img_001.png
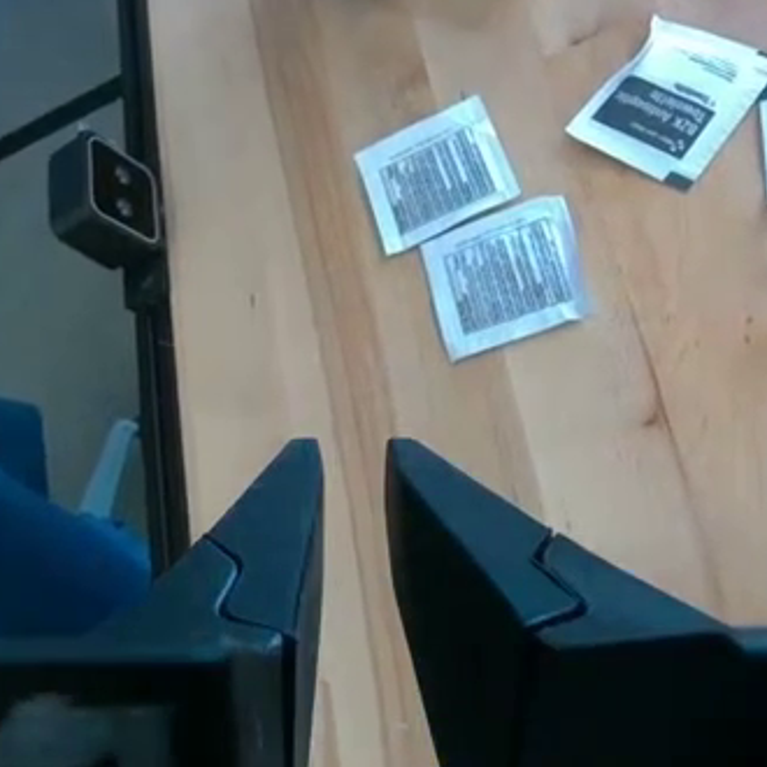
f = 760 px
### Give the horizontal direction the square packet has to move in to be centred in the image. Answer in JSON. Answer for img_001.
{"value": "left"}

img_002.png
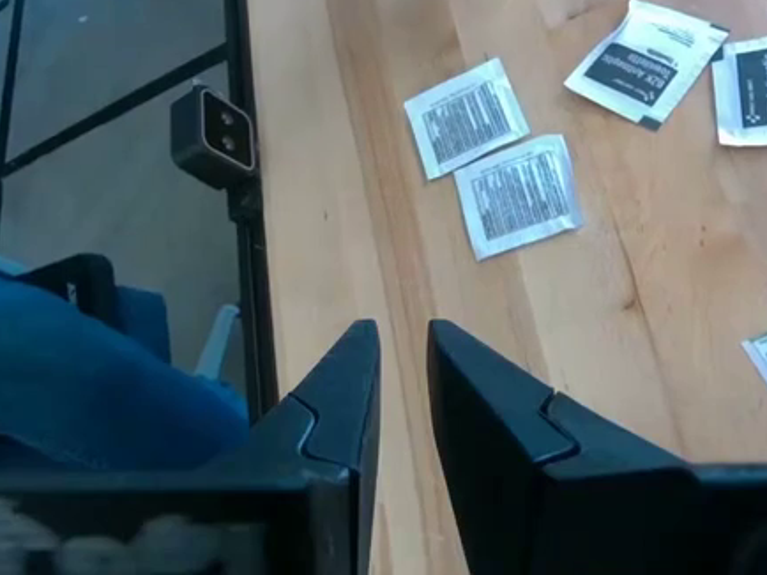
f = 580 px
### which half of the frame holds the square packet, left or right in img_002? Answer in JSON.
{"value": "right"}

